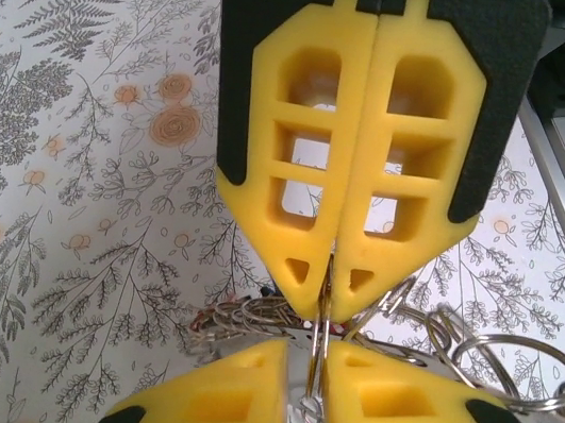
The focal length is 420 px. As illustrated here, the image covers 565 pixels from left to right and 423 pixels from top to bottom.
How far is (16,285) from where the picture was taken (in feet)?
0.859

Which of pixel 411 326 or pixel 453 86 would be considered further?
pixel 411 326

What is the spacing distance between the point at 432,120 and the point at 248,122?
0.034 meters

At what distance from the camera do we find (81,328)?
0.245 meters

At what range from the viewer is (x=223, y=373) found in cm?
7.6

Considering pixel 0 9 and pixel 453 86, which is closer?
pixel 453 86

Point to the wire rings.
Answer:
(433, 326)

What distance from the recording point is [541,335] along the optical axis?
22.3cm

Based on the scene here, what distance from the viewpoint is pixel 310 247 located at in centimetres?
8.4

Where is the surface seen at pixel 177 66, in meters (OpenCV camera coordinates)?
(-0.088, -0.121, 0.347)

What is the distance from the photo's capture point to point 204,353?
0.233 metres

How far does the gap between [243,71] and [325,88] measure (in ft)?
0.066

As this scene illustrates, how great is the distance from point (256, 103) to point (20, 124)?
324mm

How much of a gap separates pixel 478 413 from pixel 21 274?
0.924ft

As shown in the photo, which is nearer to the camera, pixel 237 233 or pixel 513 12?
pixel 513 12

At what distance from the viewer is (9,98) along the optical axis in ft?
1.124

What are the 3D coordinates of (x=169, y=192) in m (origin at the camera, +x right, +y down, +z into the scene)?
(-0.077, -0.013, 0.287)

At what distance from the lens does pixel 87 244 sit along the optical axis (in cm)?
27.2
